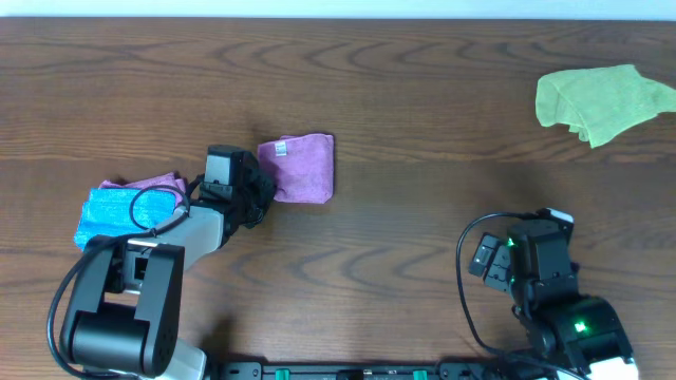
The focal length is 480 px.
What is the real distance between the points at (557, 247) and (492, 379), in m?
0.262
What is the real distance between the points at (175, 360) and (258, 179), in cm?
34.6
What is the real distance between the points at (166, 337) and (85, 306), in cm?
8.0
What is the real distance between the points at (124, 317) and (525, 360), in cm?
54.3
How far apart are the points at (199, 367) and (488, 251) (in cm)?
43.7
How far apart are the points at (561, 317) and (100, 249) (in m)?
0.469
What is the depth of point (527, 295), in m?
0.567
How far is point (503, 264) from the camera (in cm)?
67.3
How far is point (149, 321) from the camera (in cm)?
45.7
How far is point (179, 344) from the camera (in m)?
0.590
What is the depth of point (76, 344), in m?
0.446
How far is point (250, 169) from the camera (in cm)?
84.1
